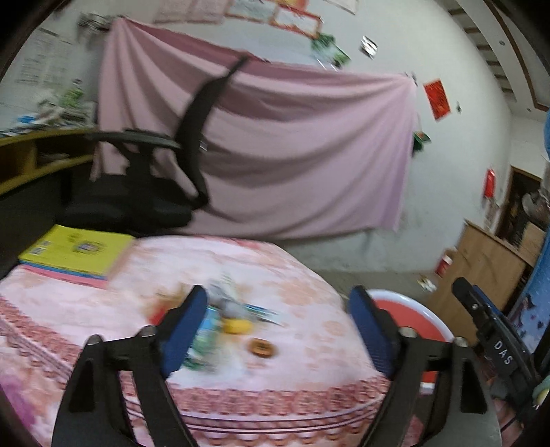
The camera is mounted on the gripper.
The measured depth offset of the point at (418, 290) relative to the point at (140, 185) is 3.5 feet.
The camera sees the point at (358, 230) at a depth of 4.5 feet.
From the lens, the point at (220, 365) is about 0.5 feet away.
